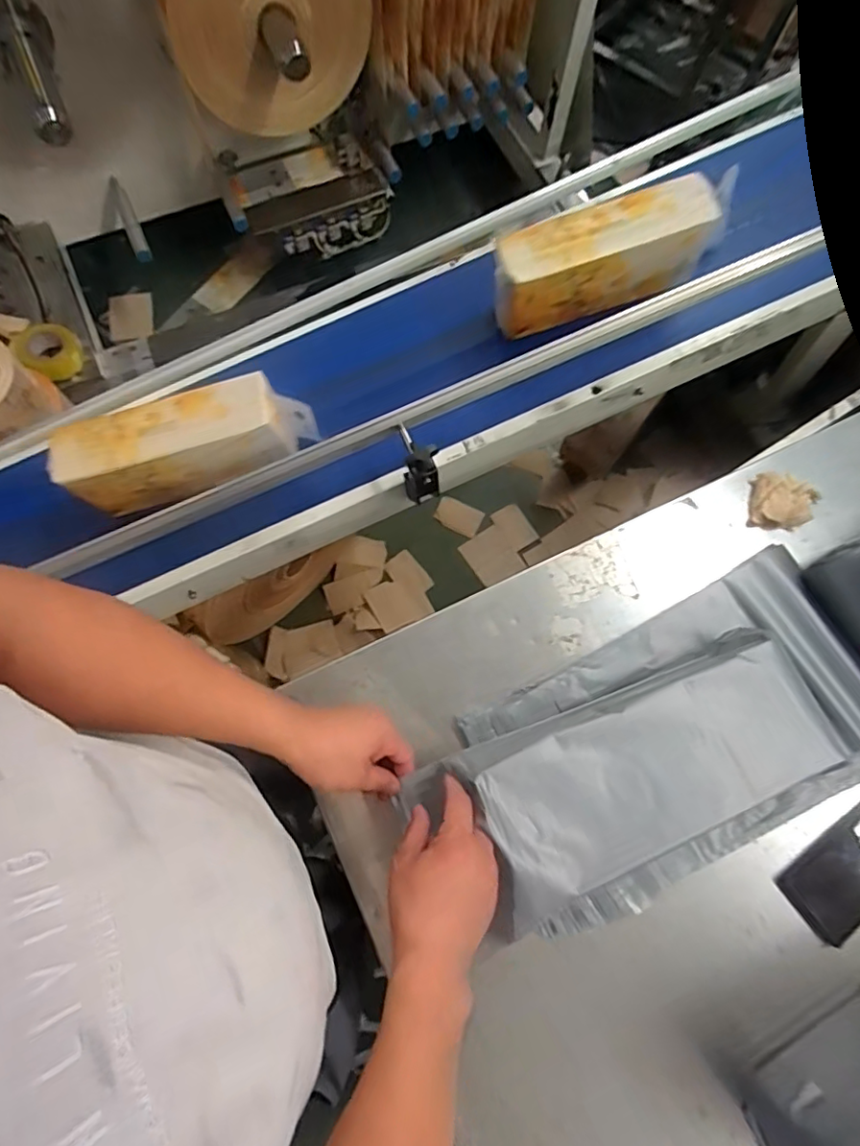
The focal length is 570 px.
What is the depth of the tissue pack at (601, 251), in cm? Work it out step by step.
Edges: (496, 293), (728, 214)
Actual size ≈ 38.3 cm
Size in the image = √((728 - 496)² + (293 - 214)²) = 245 px
Distance = focal length × actual size / size in the image = 570 × 38.3 / 245 = 89.1 cm
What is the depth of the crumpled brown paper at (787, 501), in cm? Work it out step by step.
Edges: (747, 498), (820, 498)
Actual size ≈ 9.1 cm
Size in the image = 820 - 747 = 73 px
Distance = focal length × actual size / size in the image = 570 × 9.1 / 73 = 71.1 cm
